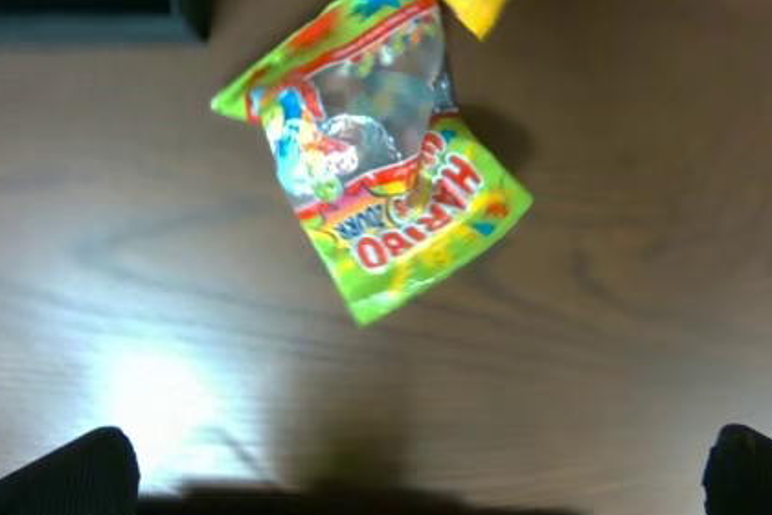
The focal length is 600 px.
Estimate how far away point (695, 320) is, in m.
0.442
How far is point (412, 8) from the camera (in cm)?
32.6
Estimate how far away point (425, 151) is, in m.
0.344
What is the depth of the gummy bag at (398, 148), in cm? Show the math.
Actual span ≈ 16.2 cm
Opposite edges: (313, 21), (471, 256)
Apparent span = sqrt((471 - 313)^2 + (256 - 21)^2) = 283 px
Depth = focal length * actual span / apparent span = 600 * 16.2 / 283 = 34.3 cm
